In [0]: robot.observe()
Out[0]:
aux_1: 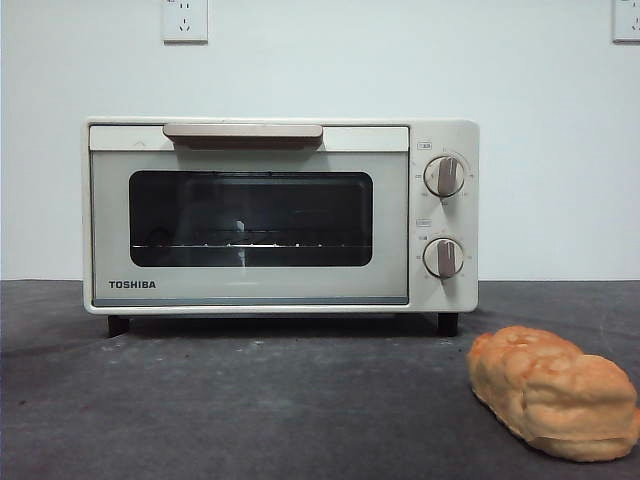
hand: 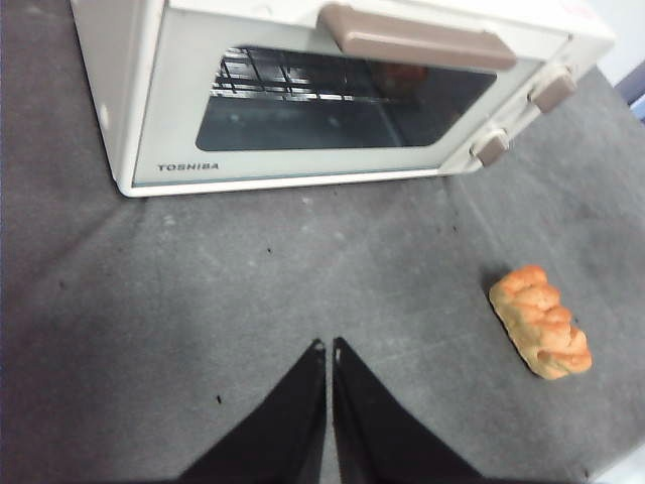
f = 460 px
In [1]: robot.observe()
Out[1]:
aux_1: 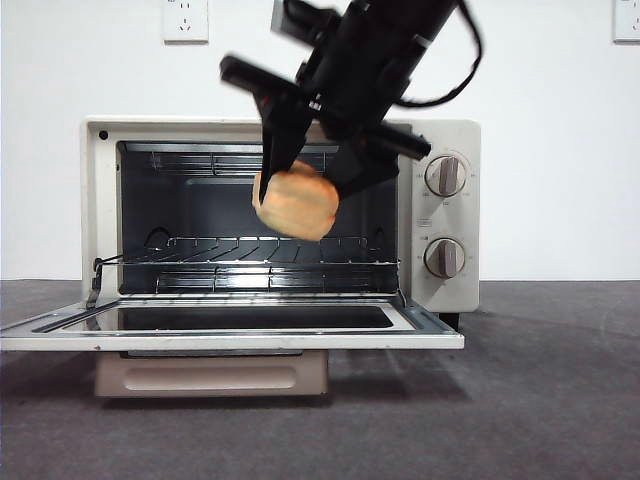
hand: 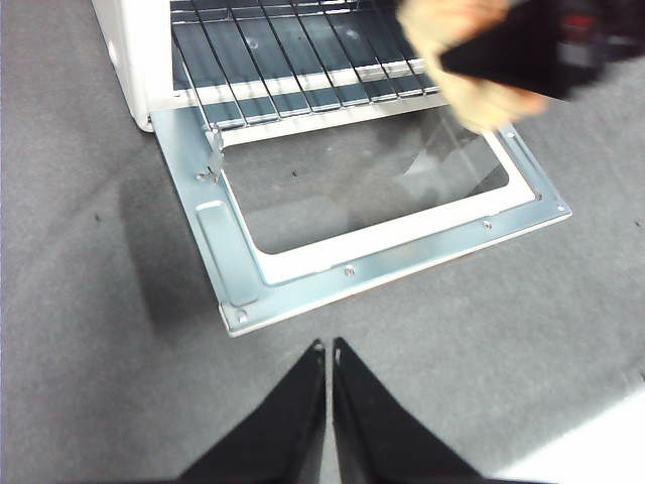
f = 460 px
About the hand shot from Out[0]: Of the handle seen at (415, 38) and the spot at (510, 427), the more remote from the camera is the spot at (510, 427).
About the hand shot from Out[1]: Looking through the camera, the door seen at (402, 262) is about 31.2 cm away.
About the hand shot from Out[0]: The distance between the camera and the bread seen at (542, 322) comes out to 41.1 cm.
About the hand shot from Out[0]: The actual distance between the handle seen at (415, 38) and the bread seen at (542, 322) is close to 28.6 cm.
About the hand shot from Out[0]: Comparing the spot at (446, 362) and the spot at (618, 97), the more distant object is the spot at (618, 97).
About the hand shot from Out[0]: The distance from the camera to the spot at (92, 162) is 34.3 cm.
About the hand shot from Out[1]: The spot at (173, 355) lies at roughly 28.6 cm from the camera.
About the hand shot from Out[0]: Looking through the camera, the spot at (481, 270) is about 47.5 cm away.
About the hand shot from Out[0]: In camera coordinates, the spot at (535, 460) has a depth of 38.3 cm.
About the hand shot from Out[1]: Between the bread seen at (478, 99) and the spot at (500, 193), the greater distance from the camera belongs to the spot at (500, 193).
